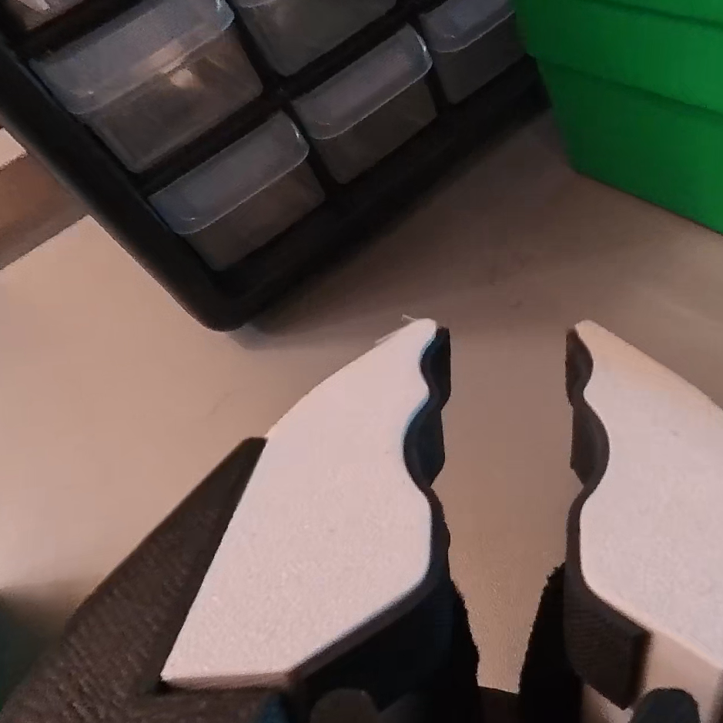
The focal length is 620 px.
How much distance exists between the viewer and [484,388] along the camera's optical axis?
0.198 m

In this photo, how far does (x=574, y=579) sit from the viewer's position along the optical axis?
2.67 inches

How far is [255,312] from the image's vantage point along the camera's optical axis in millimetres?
259

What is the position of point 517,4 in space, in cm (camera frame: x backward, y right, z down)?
(-19.3, 5.2, -11.3)

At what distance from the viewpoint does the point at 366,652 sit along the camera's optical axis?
6.7cm

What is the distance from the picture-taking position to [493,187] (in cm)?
25.9

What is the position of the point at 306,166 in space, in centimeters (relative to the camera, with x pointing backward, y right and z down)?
(-25.0, -1.6, -7.4)

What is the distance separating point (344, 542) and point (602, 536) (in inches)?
1.26

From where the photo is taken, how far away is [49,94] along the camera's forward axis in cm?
19.9

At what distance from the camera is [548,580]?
0.493 feet

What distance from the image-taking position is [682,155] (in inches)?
6.96

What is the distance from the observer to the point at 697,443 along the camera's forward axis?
0.269 feet

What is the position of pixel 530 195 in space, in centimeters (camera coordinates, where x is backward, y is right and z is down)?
(-24.5, 7.2, -6.8)
